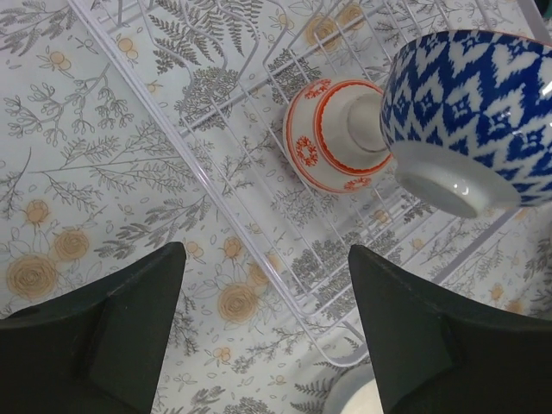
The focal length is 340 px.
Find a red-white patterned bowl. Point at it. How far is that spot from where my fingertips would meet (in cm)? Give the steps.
Where the fingertips would meet: at (266, 251), depth ≈ 14.9 cm
Red-white patterned bowl: at (334, 146), depth ≈ 27.9 cm
Forward = object depth - fingertip depth = 27.9 - 14.9 = 13.0 cm
Right of the fingertips ≈ 5.5 cm
Down from the fingertips ≈ -7.1 cm
Total distance = √(forward² + right² + down²) = √(13.0² + 5.5² + (-7.1)²) = 15.8 cm
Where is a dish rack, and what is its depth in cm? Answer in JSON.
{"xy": [227, 64], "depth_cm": 32.6}
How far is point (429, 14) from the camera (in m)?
0.382
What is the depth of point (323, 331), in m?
0.357
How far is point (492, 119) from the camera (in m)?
0.138
